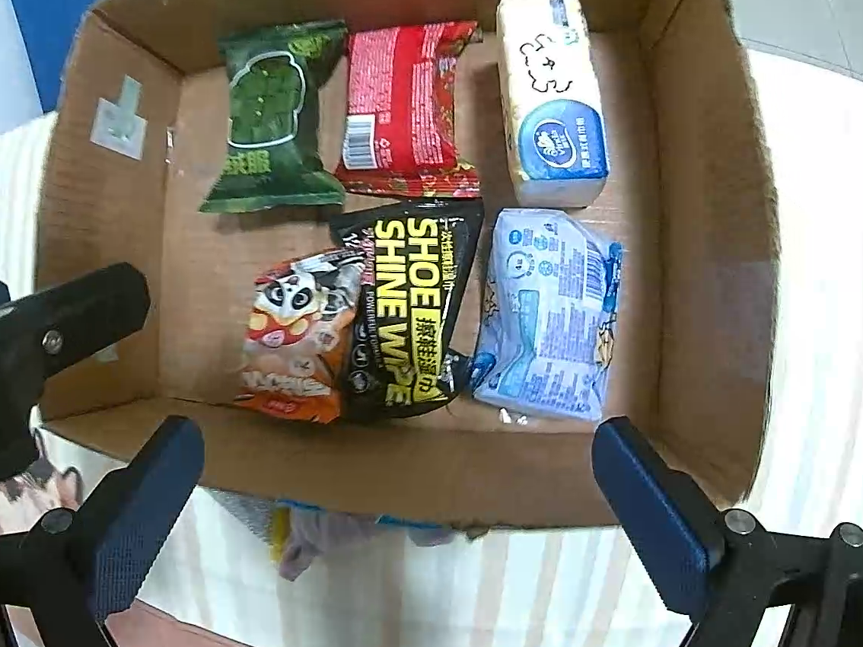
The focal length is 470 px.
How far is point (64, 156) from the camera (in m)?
0.213
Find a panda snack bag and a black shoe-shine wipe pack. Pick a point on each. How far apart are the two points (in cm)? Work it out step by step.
Panda snack bag: pixel (297, 336), depth: about 22.8 cm
Black shoe-shine wipe pack: pixel (411, 309), depth: about 23.4 cm
Gap in the image plane: about 5.8 cm
Depth gap = 23.4 - 22.8 = 0.6 cm
Distance = sqrt(gap in the image plane^2 + depth gap^2) = sqrt(5.8^2 + 0.6^2) = 5.8 cm
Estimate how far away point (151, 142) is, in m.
0.280
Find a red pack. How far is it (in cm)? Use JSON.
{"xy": [407, 107], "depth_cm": 22.9}
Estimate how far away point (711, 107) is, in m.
0.158
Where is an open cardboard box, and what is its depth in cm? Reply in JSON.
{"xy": [704, 225], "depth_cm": 17.7}
